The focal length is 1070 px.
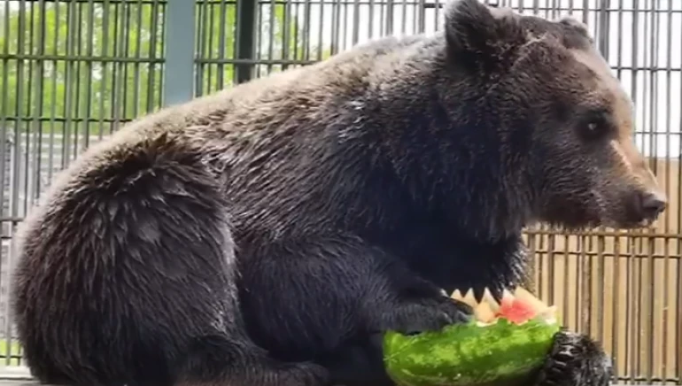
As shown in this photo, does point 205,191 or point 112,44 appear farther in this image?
point 112,44

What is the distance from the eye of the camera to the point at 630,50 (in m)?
4.35

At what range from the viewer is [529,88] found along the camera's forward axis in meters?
2.06

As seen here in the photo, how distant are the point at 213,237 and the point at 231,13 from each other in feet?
7.95

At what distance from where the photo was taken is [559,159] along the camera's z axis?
6.73 ft

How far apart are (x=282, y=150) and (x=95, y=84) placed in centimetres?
245

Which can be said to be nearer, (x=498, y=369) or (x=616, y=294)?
(x=498, y=369)

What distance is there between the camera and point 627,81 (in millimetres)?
4336

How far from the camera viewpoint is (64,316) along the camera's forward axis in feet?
6.66

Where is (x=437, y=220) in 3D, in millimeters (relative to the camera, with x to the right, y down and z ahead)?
(191, 55, 2107)

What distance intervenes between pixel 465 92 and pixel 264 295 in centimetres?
55

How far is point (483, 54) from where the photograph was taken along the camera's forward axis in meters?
2.10

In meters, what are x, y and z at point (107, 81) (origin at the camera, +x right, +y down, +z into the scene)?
(-0.94, -0.45, 4.30)

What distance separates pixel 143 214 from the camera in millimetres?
2033

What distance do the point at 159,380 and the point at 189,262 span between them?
9.0 inches

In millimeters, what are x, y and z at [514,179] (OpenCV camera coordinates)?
(338, -27, 2094)

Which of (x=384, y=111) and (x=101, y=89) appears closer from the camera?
(x=384, y=111)

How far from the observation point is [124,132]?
233cm

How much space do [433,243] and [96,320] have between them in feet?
2.18

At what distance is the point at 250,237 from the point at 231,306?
136 millimetres

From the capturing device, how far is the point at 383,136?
2.07 meters
